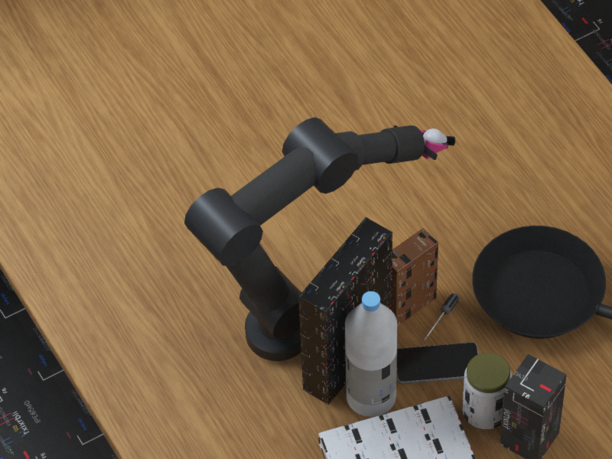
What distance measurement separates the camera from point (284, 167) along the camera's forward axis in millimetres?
3969

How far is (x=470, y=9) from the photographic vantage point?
472.0cm

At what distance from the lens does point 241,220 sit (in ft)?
12.706

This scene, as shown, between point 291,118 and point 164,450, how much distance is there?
75.5 centimetres

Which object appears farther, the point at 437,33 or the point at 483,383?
the point at 437,33

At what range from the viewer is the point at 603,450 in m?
4.149

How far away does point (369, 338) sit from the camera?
4.000 m

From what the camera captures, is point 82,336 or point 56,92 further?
point 56,92

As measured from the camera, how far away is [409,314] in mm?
4303

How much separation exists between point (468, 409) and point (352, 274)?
0.343 metres

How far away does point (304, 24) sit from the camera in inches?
185.39

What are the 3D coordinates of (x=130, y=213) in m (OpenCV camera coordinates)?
(-0.327, -0.031, 4.459)

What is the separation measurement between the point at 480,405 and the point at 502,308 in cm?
26.6

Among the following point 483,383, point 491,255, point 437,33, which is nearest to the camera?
point 483,383

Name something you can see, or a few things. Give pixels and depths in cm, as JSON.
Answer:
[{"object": "box", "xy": [532, 408], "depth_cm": 399.8}, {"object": "pan", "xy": [539, 281], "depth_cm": 434.6}]

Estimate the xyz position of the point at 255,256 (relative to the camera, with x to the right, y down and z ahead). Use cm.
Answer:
(-8.5, 4.5, 398.4)

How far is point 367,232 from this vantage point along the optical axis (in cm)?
405.3

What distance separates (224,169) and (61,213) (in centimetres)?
31.7
